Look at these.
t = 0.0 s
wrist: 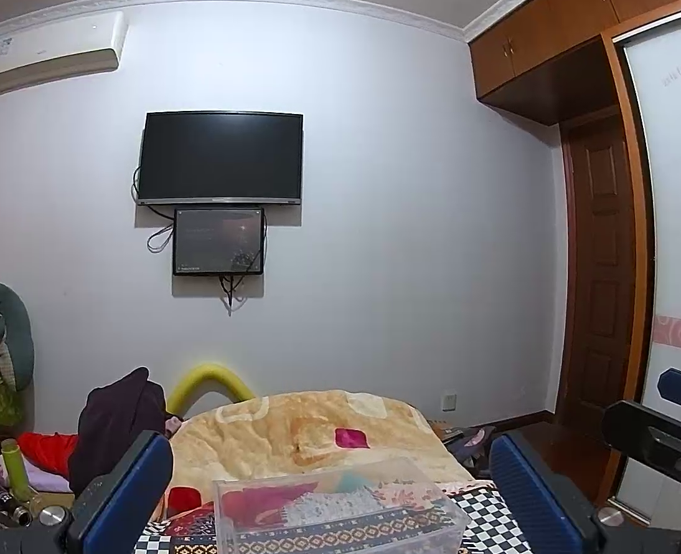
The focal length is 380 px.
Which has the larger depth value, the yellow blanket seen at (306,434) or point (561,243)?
point (561,243)
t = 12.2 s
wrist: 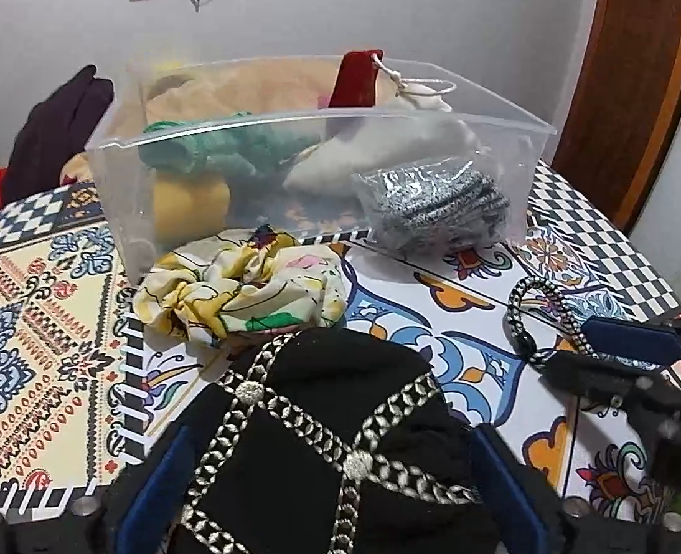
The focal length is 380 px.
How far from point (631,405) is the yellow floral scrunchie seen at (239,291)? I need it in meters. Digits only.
0.15
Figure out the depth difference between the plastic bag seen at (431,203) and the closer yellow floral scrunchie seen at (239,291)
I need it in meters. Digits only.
0.04
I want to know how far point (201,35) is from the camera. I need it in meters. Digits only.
1.22
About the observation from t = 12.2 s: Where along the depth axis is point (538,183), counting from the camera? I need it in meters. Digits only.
0.31
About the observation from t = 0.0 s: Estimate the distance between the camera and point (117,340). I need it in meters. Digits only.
1.51
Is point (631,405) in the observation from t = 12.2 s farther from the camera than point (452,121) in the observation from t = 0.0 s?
No.
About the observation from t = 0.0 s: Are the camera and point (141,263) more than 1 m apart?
Yes.
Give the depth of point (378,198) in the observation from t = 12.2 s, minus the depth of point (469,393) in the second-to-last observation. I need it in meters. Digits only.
-1.91
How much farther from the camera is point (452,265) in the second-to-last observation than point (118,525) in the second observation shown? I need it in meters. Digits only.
1.97
